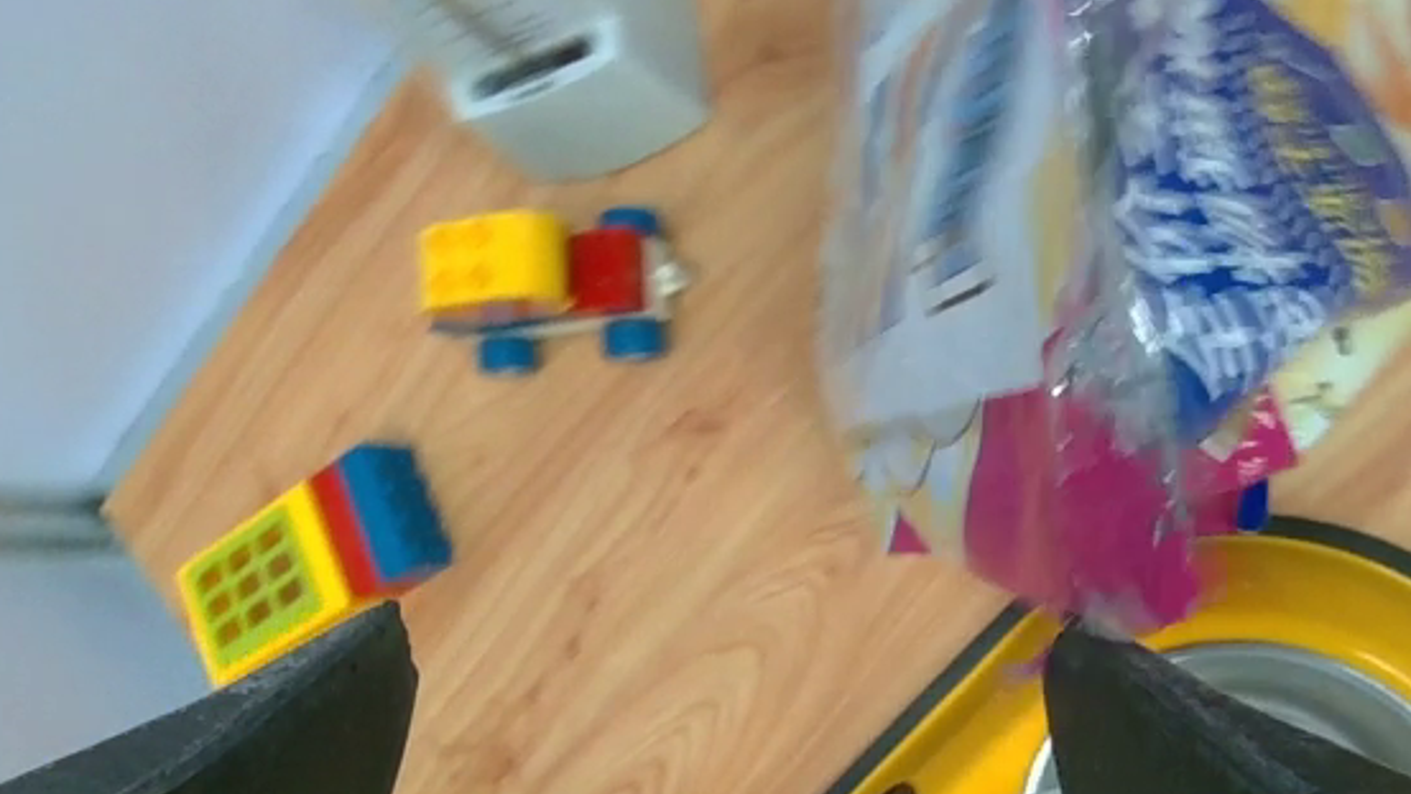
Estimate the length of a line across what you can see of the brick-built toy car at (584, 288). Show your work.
Actual size ≈ 10.6 cm
Edges: (421, 297), (686, 283)
Size in the image = √((686 − 421)² + (297 − 283)²) = 265 px
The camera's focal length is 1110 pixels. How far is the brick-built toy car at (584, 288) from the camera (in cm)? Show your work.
Depth = focal length × actual size / size in the image = 1110 × 10.6 / 265 = 44.4 cm
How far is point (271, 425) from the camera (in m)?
0.571
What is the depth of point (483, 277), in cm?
41.0
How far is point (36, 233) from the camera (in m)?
0.506
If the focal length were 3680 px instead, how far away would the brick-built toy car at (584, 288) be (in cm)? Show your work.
Depth = focal length × actual size / size in the image = 3680 × 10.6 / 265 = 147.2 cm
